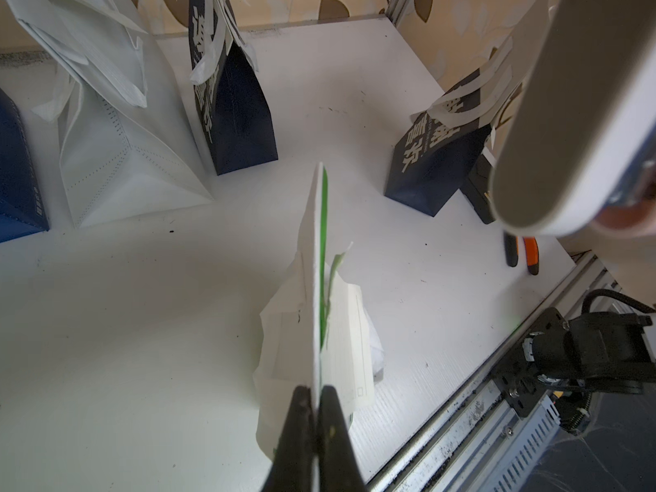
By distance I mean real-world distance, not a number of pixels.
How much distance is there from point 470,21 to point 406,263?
571mm

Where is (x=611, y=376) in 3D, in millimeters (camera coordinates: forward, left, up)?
(352, -345, -149)

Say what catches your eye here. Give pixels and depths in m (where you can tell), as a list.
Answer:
- receipt [348,340]
- navy bag [433,166]: 0.410 m

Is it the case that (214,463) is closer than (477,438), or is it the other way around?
(214,463)

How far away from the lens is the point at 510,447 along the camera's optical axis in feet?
1.27

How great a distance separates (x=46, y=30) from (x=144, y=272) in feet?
0.76

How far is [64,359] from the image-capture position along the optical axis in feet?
0.89

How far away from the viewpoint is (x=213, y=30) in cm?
27.4

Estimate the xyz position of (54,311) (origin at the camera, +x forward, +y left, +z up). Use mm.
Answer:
(282, 296, -66)

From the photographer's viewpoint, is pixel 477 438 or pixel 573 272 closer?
pixel 477 438

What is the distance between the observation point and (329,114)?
518 millimetres

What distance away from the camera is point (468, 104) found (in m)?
0.38

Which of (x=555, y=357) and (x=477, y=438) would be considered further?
(x=555, y=357)

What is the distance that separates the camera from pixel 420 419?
0.37 metres

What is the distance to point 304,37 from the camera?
1.900 ft

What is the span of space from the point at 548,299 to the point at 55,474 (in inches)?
28.13

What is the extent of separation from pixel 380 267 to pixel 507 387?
0.24 m

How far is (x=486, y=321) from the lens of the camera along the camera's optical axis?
45.7 cm
